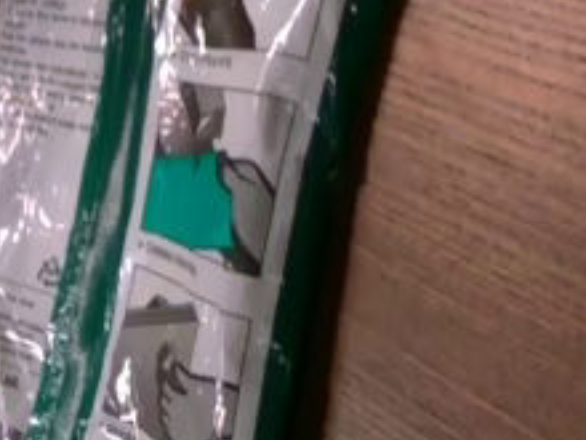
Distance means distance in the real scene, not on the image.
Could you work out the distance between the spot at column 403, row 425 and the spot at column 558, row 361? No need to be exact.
Roughly 4 cm in a straight line.
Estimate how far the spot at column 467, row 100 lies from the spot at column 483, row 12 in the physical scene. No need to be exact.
Close to 2 cm.
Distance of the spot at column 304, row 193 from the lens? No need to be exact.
Maybe 19 cm.
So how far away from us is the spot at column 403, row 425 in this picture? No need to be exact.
About 18 cm.
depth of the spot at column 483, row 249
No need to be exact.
I'd say 17 cm.
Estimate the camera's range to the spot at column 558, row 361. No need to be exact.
Somewhere near 16 cm.
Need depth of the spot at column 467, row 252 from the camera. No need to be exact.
It's about 17 cm away.
